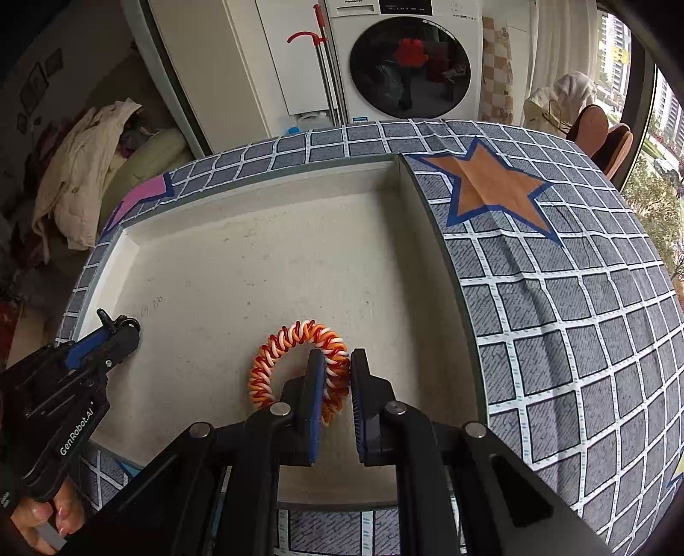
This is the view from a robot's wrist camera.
<question>Estimate the true distance between point (190, 132) and point (429, 285).</question>
<answer>About 42.7 in.</answer>
<question>What is the distance between point (407, 229) and point (206, 336), measured point to point?</question>
<answer>About 6.1 in.</answer>
<question>Quick sanity check: point (407, 229) more than 10 in out from the camera?</question>
<answer>No.</answer>
